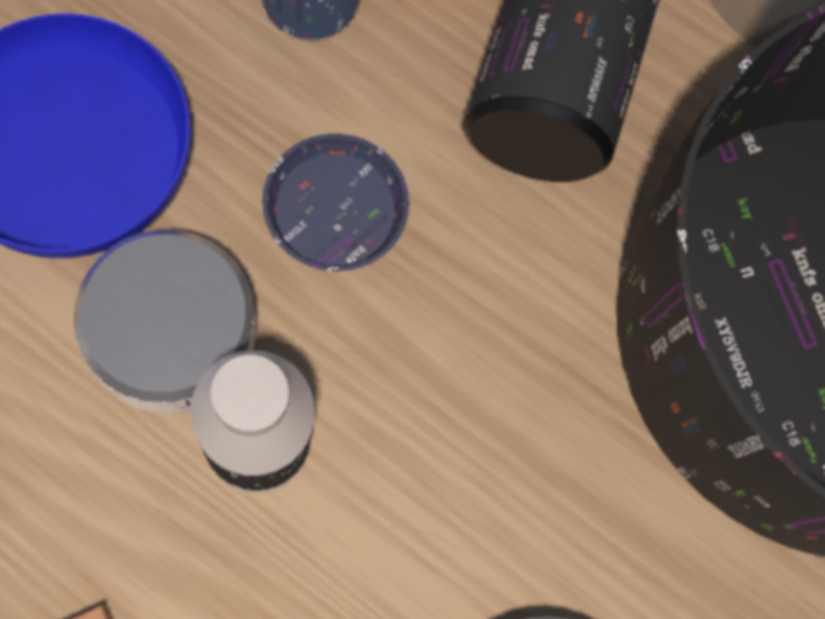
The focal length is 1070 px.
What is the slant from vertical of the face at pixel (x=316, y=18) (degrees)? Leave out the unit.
0

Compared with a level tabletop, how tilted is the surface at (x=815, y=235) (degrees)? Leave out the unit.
0

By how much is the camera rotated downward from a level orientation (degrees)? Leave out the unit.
72

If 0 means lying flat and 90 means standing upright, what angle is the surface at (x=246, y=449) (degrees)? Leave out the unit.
60

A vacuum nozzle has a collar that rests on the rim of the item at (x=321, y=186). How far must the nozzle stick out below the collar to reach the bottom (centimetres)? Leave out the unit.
1.0

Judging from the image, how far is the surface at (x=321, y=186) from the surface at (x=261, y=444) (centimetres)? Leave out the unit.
17.6

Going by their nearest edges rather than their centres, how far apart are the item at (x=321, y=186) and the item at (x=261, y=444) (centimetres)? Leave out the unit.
6.3

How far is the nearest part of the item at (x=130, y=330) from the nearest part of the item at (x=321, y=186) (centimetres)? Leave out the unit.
2.5

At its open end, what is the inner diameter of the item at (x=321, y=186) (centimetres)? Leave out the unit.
6.9

